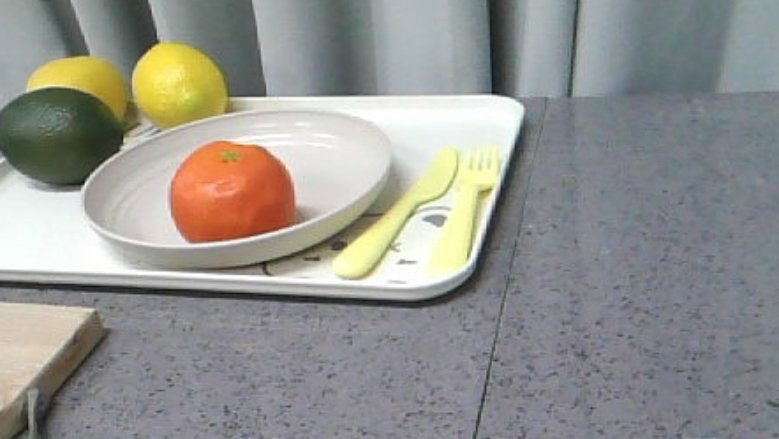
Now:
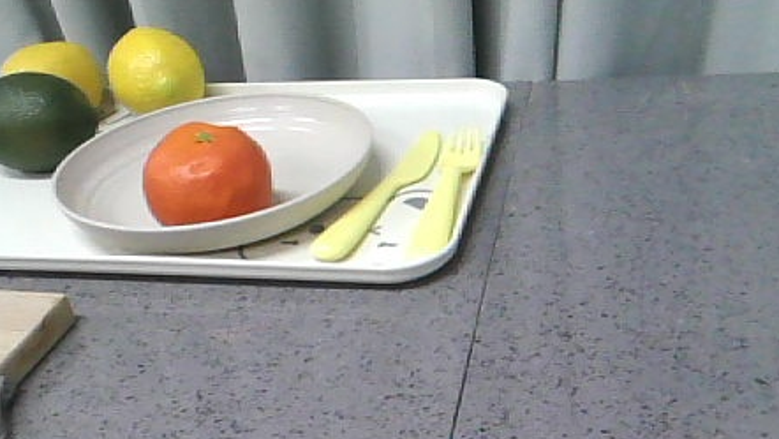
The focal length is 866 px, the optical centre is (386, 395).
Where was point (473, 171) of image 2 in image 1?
[490, 189]
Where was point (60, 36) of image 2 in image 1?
[85, 49]
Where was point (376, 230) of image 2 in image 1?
[395, 247]
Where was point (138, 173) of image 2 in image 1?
[164, 190]
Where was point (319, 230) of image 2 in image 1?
[341, 246]
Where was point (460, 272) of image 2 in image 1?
[479, 290]
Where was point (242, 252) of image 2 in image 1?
[265, 268]
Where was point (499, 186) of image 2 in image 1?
[516, 203]
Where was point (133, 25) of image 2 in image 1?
[156, 40]
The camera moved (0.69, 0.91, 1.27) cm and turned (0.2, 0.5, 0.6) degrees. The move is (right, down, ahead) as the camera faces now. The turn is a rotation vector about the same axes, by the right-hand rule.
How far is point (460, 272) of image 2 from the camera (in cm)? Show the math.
Match in image 1: (479, 290)
Lens distortion: small
Without the rotation = (479, 290) rotated by (-0.2, -0.5, -0.6) degrees = (470, 292)
Shift in y = 292 − 272 = 20 px
Pixels from centre = 292 − 395 = -103 px
Depth = (focal length × move down − pixels from centre × move ahead) / shift = (866 × 0.91 − (-103) × 1.27) / 20 = (788.06 − (-130.81)) / 20 = 918.87 / 20 = 45.9 cm
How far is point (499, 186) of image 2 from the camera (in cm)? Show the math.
Match in image 1: (516, 203)
Lens distortion: small
Without the rotation = (516, 203) rotated by (-0.2, -0.5, -0.6) degrees = (506, 205)
Shift in y = 205 − 186 = 19 px
Pixels from centre = 205 − 395 = -190 px
Depth = (focal length × move down − pixels from centre × move ahead) / shift = (866 × 0.91 − (-190) × 1.27) / 19 = (788.06 − (-241.3)) / 19 = 1029.36 / 19 = 54.2 cm
